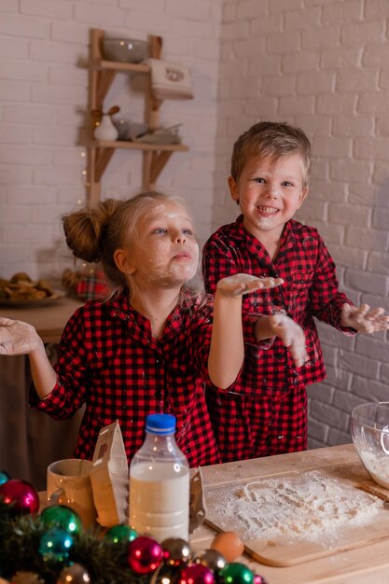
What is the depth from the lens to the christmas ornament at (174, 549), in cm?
99.7
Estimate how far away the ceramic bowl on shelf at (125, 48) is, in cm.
338.9
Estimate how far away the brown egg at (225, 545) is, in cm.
110.7
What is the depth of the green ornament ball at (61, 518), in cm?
104.0
